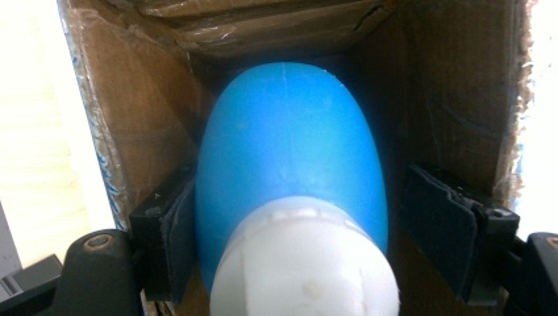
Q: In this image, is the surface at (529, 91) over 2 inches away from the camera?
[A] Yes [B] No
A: [A] Yes
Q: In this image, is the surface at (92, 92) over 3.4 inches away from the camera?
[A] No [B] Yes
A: [A] No
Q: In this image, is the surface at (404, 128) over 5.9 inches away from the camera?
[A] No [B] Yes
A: [A] No
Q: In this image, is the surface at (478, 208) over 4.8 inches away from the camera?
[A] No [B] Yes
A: [A] No
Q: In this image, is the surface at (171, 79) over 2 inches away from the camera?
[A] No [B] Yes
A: [B] Yes
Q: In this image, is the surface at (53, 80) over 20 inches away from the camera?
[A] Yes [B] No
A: [B] No
